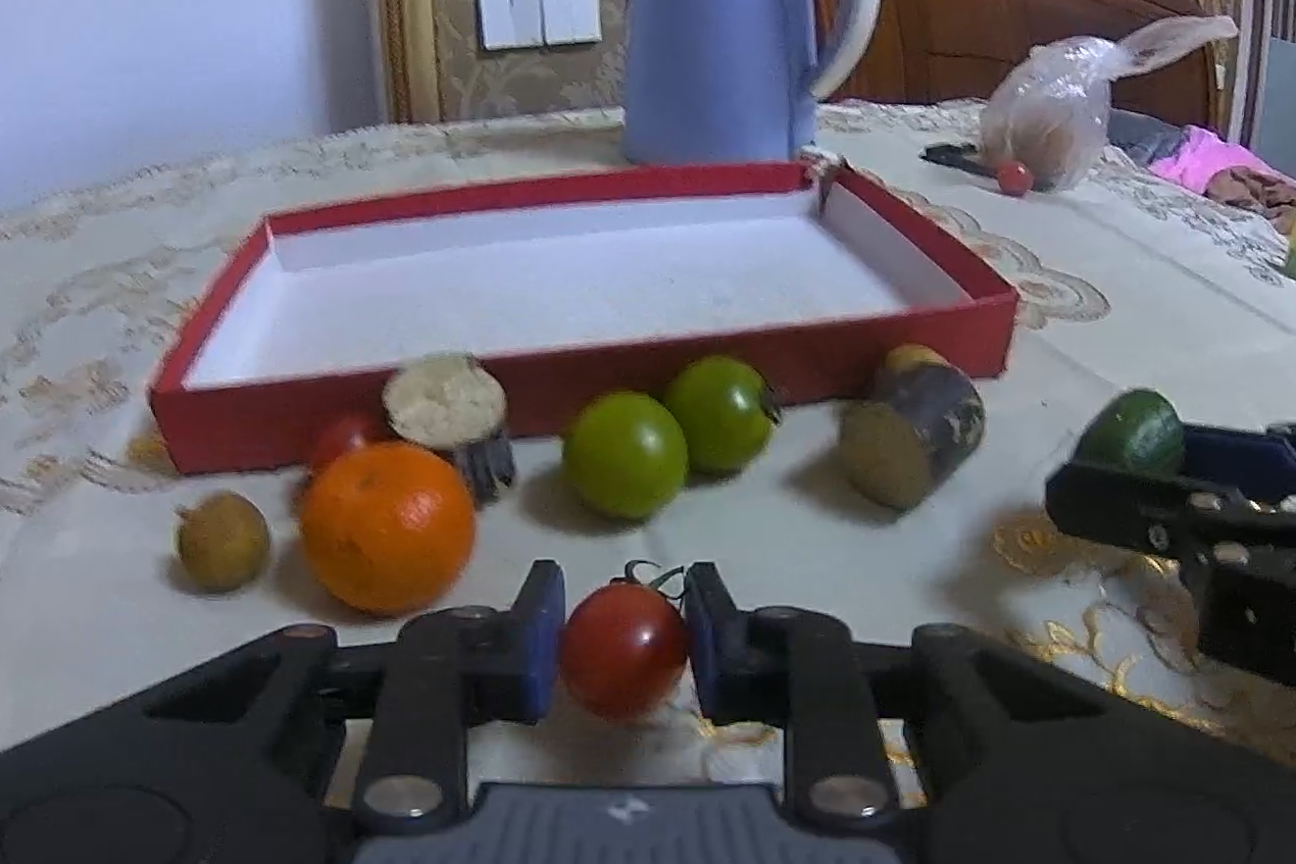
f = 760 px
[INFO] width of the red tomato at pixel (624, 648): 2.2 cm
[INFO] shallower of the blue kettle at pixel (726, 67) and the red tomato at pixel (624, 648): the red tomato
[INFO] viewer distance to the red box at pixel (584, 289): 34.7 cm
